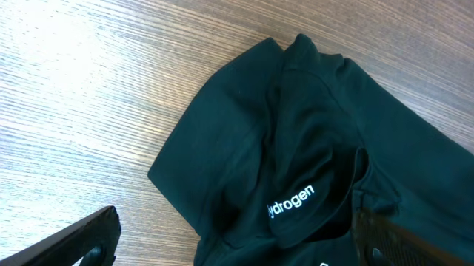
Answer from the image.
<question>If the robot picked up the small white logo at column 275, row 210, which way would it have to carry it in the image to reach the garment at column 292, row 125, down or up?</question>
<answer>up</answer>
<question>Can you tell me which way the gripper should slide sideways to avoid the garment at column 292, row 125?</question>
<answer>left</answer>
<question>If we want the gripper closer to the small white logo at column 275, row 210, do we nudge it right or left?</question>
<answer>right</answer>
